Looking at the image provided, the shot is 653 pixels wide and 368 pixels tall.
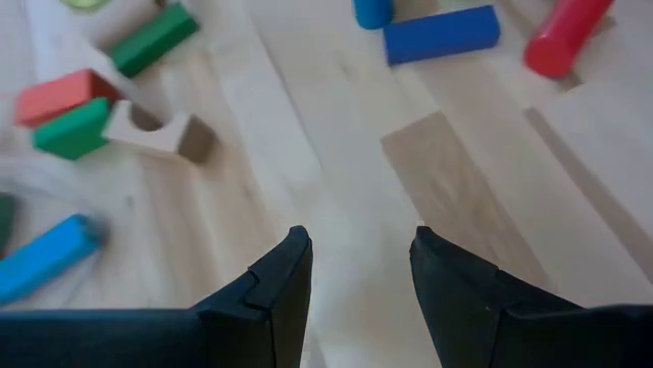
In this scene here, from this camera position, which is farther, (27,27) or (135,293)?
(27,27)

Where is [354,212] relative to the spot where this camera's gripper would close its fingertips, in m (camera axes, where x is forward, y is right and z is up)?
(0.101, 0.006, 0.003)

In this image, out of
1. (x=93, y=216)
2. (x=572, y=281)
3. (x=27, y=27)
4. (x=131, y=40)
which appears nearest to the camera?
(x=572, y=281)

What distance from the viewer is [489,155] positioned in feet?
0.678

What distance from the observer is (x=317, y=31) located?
257 millimetres

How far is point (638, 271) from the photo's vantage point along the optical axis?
175mm

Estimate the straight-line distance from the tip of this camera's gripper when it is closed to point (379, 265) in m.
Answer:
0.095

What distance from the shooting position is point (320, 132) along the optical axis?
0.231 m

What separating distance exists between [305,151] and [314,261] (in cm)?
7.4

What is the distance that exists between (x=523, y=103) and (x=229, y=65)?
0.709 ft

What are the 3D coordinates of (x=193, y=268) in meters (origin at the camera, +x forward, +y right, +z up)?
(0.218, -0.090, -0.054)

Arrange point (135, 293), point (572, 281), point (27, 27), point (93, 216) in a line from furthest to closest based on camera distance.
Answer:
point (27, 27), point (93, 216), point (135, 293), point (572, 281)

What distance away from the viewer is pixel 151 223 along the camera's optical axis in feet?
0.764

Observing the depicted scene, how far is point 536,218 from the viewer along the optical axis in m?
0.191

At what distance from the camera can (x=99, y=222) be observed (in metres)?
0.240

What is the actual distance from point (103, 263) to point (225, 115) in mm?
136

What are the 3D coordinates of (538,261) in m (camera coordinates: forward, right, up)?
(0.185, 0.117, -0.042)

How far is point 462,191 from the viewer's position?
20.3 centimetres

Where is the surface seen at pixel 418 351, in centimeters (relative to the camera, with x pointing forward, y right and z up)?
(18.2, 4.9, -9.0)

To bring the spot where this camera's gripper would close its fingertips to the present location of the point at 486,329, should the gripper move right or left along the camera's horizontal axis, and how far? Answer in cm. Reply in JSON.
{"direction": "right", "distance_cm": 2.0}

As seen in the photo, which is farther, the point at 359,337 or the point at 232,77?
the point at 232,77

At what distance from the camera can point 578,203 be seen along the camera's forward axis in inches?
7.46

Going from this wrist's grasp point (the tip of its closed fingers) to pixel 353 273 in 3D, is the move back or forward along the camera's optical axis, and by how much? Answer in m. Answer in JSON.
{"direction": "forward", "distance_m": 0.090}

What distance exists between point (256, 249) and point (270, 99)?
110mm

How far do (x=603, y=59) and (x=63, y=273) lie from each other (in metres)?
0.394

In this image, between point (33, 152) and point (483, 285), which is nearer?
point (483, 285)

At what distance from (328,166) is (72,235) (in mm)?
178
